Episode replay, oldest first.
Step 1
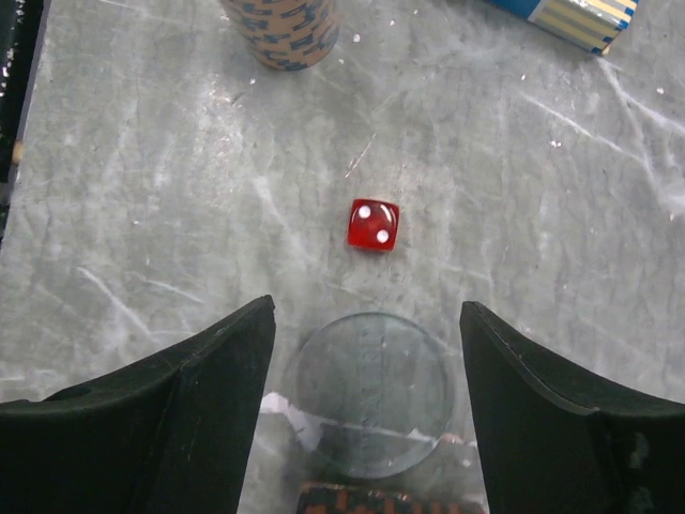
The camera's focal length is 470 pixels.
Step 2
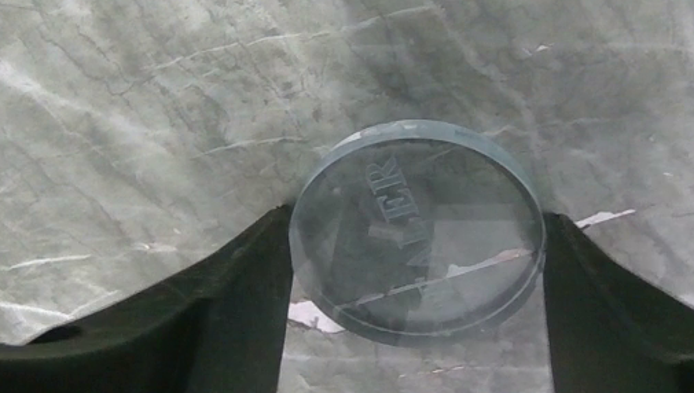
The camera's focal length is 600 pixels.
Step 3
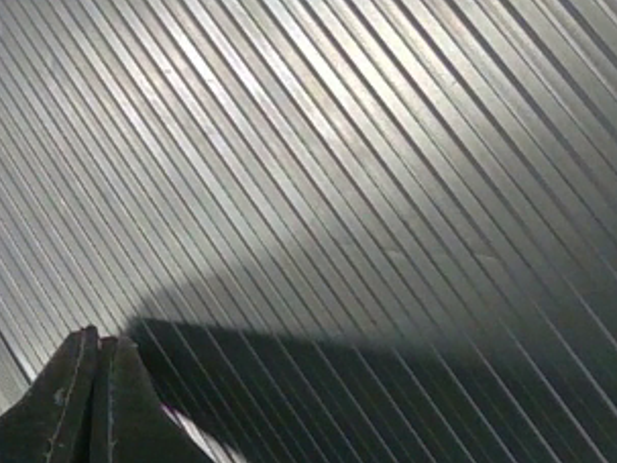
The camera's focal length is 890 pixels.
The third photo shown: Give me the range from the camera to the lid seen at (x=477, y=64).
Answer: About 0.117 m.
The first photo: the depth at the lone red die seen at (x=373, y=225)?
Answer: About 0.167 m.
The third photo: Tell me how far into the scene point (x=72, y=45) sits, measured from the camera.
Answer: About 0.143 m.
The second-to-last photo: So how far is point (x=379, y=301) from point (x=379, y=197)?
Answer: About 0.032 m.
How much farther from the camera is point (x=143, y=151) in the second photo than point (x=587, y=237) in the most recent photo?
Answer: 0.037 m.
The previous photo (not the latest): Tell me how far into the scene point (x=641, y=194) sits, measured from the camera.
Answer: About 0.140 m.
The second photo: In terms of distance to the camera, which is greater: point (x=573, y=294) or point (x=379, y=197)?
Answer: Point (x=379, y=197).
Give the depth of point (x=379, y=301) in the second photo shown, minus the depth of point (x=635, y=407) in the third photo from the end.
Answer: 0.098 m.
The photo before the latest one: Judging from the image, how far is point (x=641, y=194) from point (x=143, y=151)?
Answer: About 0.123 m.
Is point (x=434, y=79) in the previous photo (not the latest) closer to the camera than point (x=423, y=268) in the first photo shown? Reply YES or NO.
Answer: YES.
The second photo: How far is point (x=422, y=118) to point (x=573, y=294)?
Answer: About 0.054 m.
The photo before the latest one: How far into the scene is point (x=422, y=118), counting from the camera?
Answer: About 0.138 m.
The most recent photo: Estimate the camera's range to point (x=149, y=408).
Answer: About 0.105 m.
